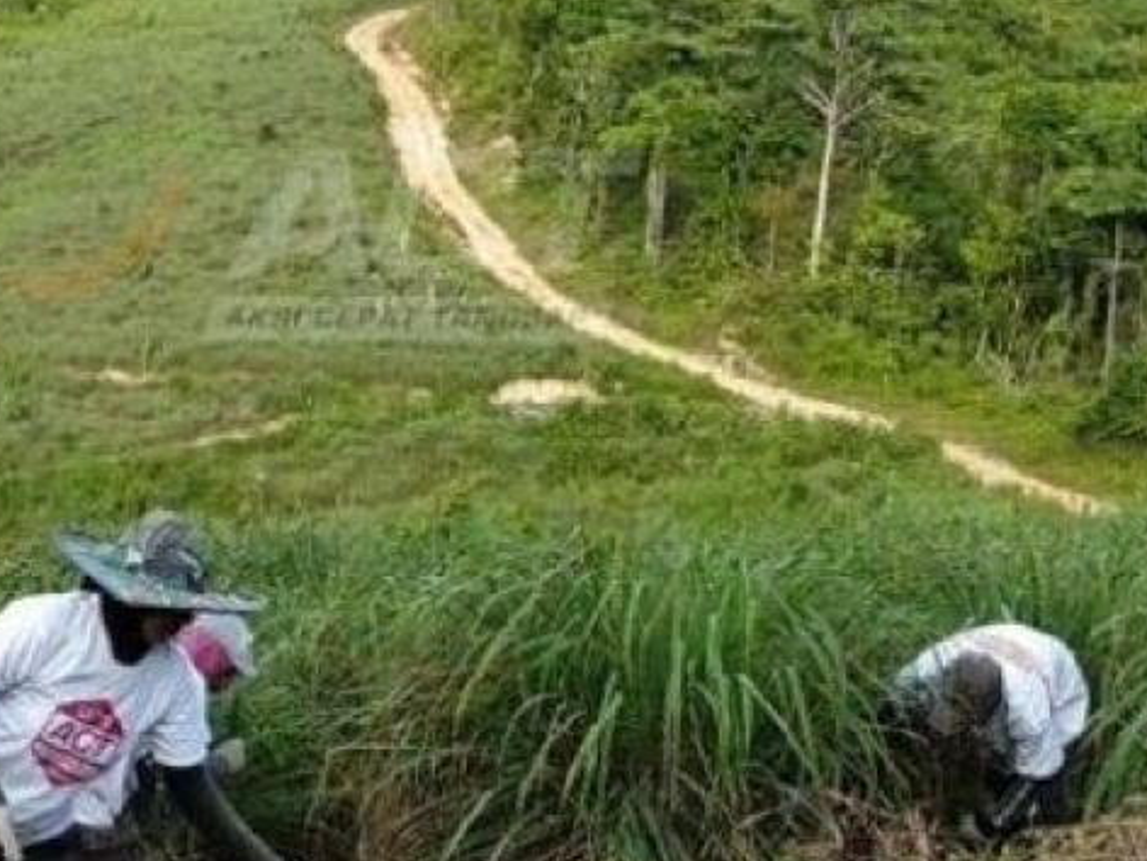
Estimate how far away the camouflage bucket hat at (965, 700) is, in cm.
482.4
